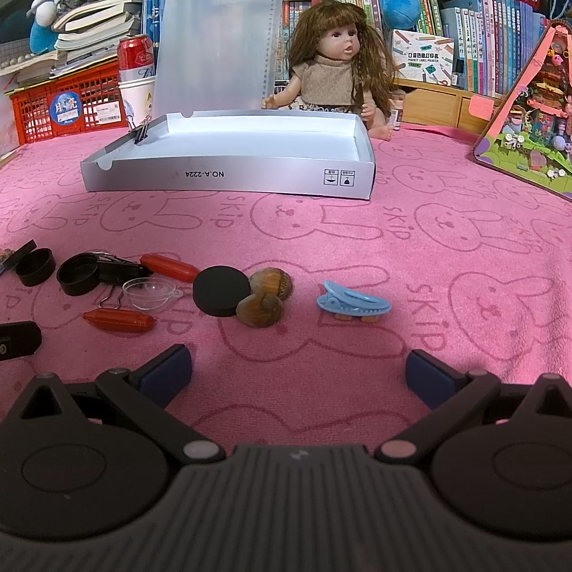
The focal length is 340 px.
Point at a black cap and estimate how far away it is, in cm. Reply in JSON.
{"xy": [220, 288], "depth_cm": 18.3}
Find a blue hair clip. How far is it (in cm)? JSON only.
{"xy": [339, 300], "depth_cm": 17.5}
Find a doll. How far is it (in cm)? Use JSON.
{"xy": [341, 63], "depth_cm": 44.8}
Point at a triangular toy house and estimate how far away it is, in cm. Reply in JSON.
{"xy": [535, 139], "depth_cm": 35.8}
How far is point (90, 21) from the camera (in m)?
0.420
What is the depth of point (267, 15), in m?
0.448
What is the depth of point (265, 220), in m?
0.258
